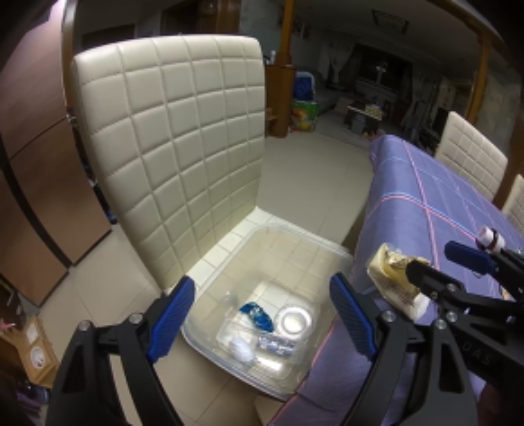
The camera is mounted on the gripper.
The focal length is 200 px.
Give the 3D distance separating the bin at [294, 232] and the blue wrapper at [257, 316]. 19.0 cm
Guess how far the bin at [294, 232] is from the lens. 37.5 cm
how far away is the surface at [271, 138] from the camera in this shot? 220.8 cm
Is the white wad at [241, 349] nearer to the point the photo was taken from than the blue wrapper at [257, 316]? yes
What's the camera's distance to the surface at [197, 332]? 27.9 cm
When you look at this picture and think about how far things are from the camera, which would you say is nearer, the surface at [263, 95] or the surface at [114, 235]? the surface at [263, 95]
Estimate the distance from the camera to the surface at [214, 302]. 32.2 cm
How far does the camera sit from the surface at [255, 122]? 42.7 cm
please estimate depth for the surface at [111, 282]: 84.4 cm
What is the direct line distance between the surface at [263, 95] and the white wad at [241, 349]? 53.5 cm
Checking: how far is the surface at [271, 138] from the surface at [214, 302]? 220.4 cm
